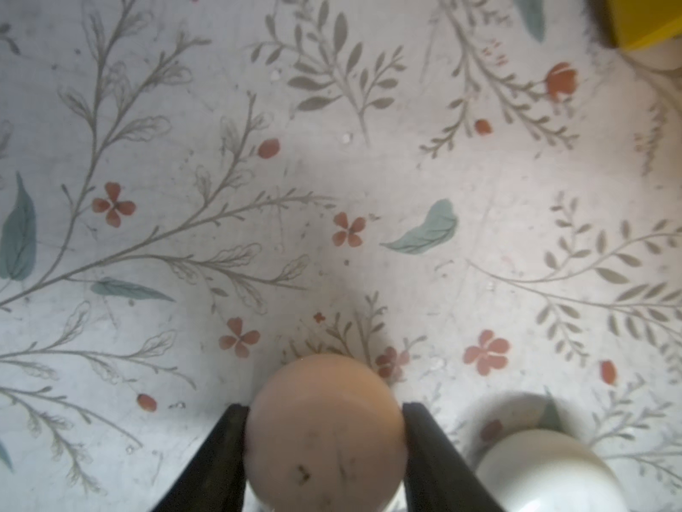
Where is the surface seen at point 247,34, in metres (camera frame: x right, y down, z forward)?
(-0.032, -0.069, 0.094)

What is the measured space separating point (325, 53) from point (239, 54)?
29 mm

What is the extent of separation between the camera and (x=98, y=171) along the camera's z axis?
0.094 meters

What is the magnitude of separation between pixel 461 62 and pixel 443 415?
0.392 feet

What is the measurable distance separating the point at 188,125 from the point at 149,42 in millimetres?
28

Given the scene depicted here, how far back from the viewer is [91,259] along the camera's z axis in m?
0.096

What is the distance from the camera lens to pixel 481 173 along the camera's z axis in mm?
105

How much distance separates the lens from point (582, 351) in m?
0.115

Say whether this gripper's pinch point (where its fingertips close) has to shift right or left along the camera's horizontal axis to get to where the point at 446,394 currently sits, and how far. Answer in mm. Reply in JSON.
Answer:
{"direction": "right", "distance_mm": 46}

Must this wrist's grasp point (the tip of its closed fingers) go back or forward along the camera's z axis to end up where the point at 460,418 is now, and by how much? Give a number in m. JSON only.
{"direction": "forward", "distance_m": 0.018}

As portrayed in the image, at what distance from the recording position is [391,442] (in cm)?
7.6

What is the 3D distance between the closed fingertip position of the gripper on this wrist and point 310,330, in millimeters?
27

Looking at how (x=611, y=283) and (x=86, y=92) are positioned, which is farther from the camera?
(x=611, y=283)

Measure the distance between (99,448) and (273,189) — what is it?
0.113 metres

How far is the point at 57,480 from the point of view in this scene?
0.334ft

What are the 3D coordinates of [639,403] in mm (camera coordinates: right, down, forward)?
(114, 53, 118)

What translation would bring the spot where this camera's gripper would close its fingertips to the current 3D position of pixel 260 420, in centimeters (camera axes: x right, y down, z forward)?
(-1.5, -0.9, -1.9)

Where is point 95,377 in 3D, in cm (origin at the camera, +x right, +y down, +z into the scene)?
(-9.1, 4.2, 10.0)

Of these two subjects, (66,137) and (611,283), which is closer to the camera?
(66,137)

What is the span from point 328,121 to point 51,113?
0.310ft

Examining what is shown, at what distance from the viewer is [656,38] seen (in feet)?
0.298

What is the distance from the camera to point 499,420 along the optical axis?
115mm

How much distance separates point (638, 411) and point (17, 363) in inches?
9.24

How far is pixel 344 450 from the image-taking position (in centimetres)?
7.2
